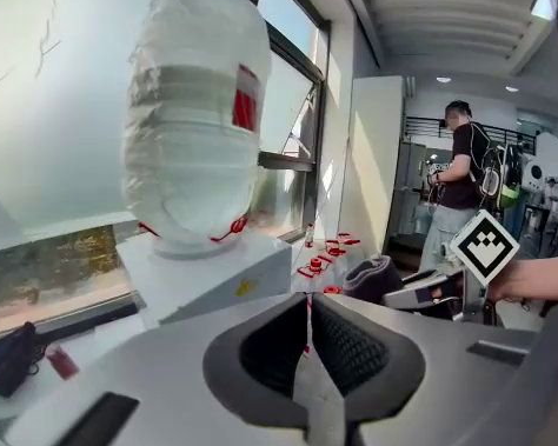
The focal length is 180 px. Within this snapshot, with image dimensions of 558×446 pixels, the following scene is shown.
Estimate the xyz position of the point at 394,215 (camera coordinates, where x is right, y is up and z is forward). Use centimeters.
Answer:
(109.4, 5.0, 147.1)

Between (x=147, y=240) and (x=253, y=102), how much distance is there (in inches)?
13.60

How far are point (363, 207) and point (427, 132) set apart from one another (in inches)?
219.55

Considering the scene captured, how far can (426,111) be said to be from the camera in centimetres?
341.2

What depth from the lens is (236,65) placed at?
0.689 ft

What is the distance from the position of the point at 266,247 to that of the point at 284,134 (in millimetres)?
1171

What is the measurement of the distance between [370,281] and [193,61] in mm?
384

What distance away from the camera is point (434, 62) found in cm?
121.0

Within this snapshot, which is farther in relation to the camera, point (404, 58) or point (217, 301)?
point (404, 58)

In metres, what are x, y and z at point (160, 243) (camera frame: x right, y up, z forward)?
(-0.221, -0.040, 0.312)

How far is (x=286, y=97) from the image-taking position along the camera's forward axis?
1.15m

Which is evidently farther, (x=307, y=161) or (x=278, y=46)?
(x=307, y=161)

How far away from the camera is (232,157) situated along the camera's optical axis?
26.2 cm

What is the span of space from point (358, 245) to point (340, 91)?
134.5cm

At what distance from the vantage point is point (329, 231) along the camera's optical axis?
1.60 metres

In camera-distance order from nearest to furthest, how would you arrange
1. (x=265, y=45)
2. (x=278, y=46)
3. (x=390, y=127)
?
(x=265, y=45) < (x=278, y=46) < (x=390, y=127)

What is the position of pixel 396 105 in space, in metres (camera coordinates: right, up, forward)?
(0.853, 0.878, 0.977)

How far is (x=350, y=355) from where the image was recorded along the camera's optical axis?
0.07 meters

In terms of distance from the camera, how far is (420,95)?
3.30 metres

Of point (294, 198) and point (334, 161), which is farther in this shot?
point (294, 198)

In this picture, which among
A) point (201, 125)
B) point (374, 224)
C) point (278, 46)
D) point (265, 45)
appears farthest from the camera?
point (374, 224)

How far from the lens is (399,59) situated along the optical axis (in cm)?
148.1

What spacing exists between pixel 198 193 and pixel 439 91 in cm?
616.8
